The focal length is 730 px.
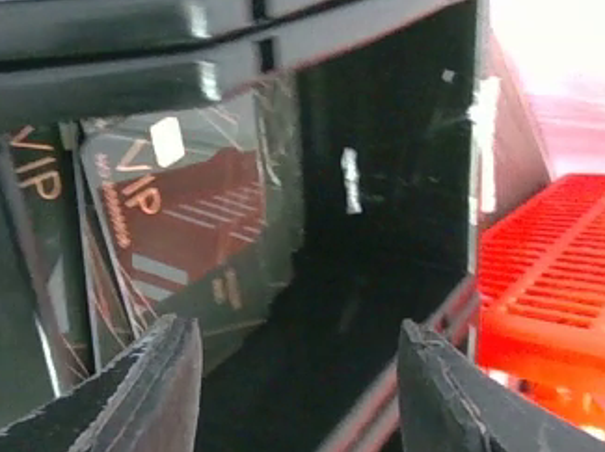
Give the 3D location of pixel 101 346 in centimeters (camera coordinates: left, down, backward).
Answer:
(5.2, 3.1, -18.7)

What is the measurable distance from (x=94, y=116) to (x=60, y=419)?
5.6cm

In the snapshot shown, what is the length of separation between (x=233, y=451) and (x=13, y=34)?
12.0cm

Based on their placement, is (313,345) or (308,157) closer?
(313,345)

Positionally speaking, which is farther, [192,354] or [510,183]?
[510,183]

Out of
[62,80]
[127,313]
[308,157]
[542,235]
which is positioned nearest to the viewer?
[62,80]

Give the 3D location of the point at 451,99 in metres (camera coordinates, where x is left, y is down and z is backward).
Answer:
(-0.049, -0.042, -0.242)

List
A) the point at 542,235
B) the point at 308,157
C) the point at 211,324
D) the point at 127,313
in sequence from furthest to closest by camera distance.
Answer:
the point at 542,235
the point at 308,157
the point at 211,324
the point at 127,313

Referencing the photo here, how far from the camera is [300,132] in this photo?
26.7 cm

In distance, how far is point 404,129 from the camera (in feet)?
0.833

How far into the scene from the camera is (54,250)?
17.6cm

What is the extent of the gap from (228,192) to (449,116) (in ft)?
0.259

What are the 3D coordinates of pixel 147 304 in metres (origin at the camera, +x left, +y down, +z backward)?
(0.042, 0.021, -0.199)

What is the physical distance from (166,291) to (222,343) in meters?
0.034

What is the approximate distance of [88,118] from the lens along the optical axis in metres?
0.127

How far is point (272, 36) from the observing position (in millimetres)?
141

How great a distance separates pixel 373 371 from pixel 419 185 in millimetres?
74

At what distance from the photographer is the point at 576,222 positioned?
488mm

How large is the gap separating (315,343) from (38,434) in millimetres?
153

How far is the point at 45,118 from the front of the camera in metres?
0.126

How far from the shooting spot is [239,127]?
0.753 feet

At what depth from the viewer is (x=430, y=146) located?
9.93 inches
